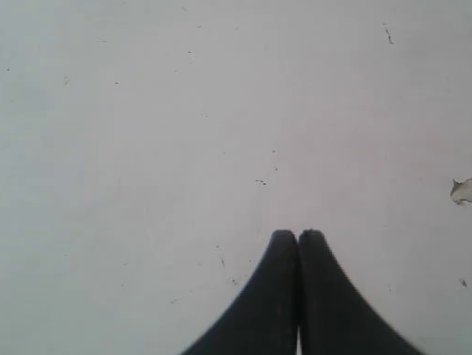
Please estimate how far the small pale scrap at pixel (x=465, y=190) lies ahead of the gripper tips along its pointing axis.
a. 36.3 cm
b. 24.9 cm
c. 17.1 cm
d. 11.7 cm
c
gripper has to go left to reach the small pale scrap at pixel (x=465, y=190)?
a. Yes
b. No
b
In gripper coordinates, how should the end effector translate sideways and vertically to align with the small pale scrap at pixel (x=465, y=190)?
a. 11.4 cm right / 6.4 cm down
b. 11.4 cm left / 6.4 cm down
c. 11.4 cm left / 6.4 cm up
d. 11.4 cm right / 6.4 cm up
a
